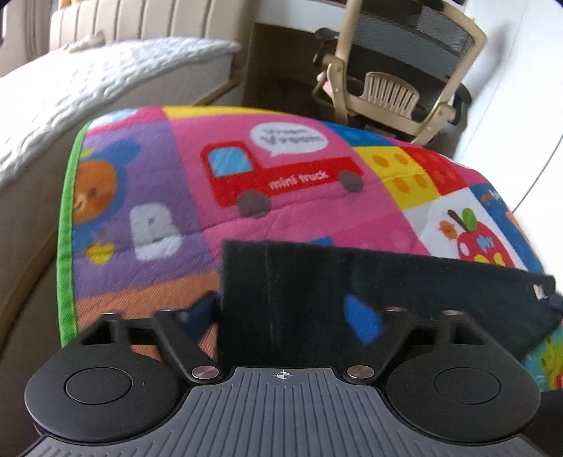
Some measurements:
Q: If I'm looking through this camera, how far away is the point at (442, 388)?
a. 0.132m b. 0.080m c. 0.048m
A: c
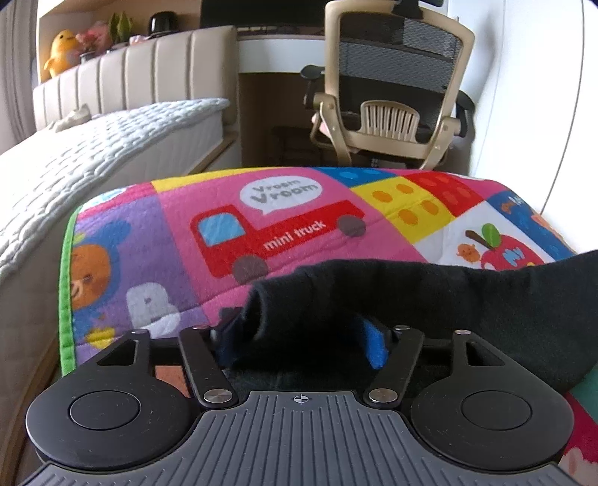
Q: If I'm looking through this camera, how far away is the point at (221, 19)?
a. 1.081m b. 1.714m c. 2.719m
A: a
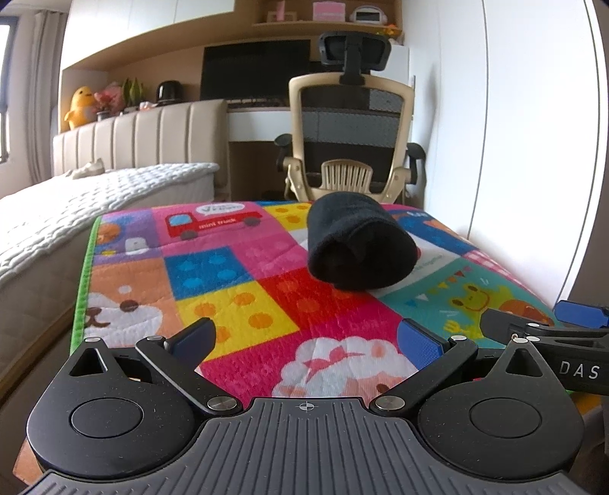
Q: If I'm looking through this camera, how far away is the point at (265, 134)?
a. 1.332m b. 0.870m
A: a
